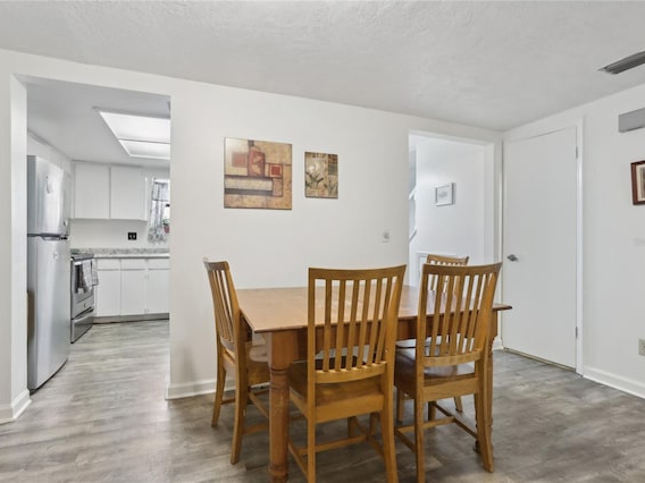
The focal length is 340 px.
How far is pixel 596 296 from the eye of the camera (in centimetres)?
293

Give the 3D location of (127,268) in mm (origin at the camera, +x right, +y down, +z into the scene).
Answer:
(-2612, 357, 4503)

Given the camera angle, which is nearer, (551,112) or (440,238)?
(551,112)

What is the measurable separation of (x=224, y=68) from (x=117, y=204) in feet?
11.2

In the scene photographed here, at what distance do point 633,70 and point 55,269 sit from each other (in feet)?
14.9

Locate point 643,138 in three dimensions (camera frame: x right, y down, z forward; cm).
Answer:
(240, -77, 266)

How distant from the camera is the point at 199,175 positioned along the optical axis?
2517 millimetres

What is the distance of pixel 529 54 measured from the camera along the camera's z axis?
217cm

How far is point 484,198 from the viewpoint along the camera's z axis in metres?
3.76

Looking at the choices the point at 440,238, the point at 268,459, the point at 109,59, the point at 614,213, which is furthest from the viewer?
the point at 440,238

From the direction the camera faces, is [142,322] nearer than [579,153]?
No

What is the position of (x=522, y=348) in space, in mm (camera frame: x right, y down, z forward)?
(1996, 1071, 3493)

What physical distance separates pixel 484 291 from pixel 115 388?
261 cm

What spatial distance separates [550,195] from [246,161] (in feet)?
9.13

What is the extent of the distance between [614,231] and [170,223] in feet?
11.3

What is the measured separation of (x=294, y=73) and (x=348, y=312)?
1.72 metres

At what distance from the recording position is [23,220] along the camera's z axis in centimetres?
221

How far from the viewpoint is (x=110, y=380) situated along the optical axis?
264 cm

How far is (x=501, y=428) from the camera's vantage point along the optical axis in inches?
82.1

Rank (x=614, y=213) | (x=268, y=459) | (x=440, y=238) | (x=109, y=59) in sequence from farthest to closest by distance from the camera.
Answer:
(x=440, y=238)
(x=614, y=213)
(x=109, y=59)
(x=268, y=459)

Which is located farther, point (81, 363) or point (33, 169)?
point (81, 363)

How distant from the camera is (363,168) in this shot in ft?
10.1

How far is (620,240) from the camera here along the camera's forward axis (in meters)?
2.78
